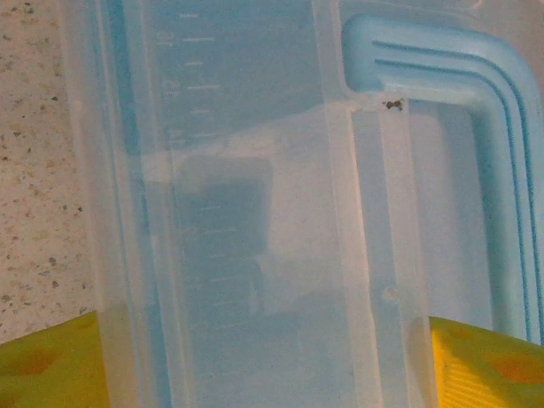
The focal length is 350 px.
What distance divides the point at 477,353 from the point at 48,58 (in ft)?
0.71

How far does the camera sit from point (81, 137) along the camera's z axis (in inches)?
6.97

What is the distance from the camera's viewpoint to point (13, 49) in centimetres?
17.1

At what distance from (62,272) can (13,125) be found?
7.8cm

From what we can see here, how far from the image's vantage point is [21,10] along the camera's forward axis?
0.566 ft

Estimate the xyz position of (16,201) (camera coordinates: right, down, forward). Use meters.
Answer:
(-0.128, -0.001, 0.170)

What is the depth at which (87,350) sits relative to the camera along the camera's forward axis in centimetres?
6.9

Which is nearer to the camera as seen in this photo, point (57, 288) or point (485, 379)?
point (485, 379)

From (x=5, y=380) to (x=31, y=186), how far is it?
14.2 cm

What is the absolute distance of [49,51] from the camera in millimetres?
176

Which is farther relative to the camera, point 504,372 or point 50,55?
point 50,55

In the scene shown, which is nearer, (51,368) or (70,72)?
(51,368)

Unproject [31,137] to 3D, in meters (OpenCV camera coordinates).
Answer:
(-0.122, -0.033, 0.173)

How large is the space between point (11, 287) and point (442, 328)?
0.19 meters

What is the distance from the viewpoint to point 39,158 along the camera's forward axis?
0.17m

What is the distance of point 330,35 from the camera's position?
0.15 m

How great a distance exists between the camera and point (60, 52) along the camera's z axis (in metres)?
0.18

